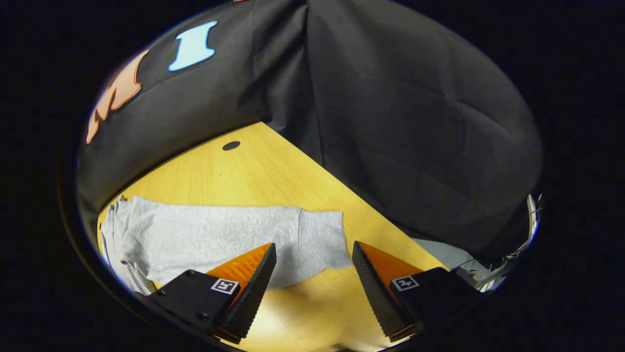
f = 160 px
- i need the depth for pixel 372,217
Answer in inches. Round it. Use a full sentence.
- Pixel 372,217 appears at a camera distance of 7 inches.
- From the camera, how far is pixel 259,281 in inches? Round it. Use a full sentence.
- Pixel 259,281 sits 3 inches from the camera.
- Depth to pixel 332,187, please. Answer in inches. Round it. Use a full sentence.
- Seen from the camera, pixel 332,187 lies at a depth of 9 inches.
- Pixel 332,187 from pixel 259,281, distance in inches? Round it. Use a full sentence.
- The estimated distance from pixel 259,281 to pixel 332,187 is 7 inches.
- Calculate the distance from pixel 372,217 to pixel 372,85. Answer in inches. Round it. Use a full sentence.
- Between pixel 372,217 and pixel 372,85, the distance is 20 inches.
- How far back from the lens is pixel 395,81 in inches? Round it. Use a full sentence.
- The camera sees pixel 395,81 at a depth of 14 inches.
